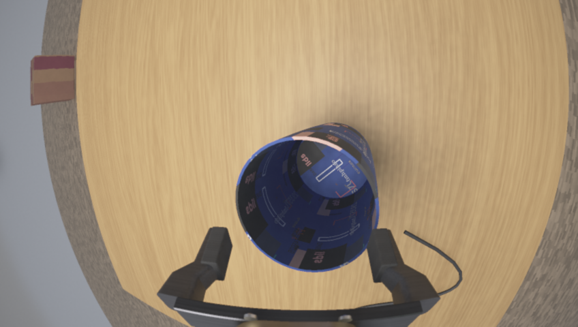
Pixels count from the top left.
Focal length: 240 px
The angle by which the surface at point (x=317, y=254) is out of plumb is 0 degrees.
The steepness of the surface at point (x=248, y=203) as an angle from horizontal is 90 degrees.
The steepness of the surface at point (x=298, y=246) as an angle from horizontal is 90 degrees.
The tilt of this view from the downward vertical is 23 degrees.
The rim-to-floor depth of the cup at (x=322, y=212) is 5.3 inches.
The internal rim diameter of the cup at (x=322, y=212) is 3.6 inches.
